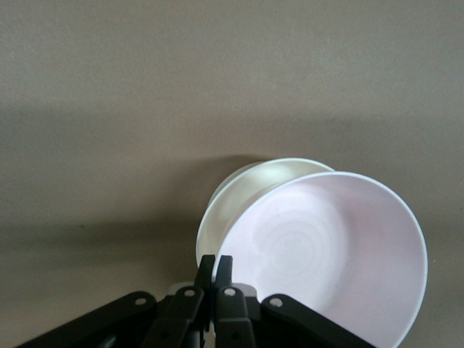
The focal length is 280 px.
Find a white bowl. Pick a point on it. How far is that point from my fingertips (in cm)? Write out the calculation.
Where the fingertips would meet: at (216, 283), depth ≈ 16.4 cm
White bowl: at (332, 241), depth ≈ 19.3 cm
Ahead = object depth - fingertip depth = 19.3 - 16.4 = 2.9 cm
Right of the fingertips ≈ 7.8 cm
Down from the fingertips ≈ -1.8 cm
Total distance = sqrt(ahead^2 + right^2 + down^2) = sqrt(2.9^2 + 7.8^2 + (-1.8)^2) = 8.5 cm
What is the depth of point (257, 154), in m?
0.212
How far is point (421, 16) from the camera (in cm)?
21.3
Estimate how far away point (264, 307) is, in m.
0.109
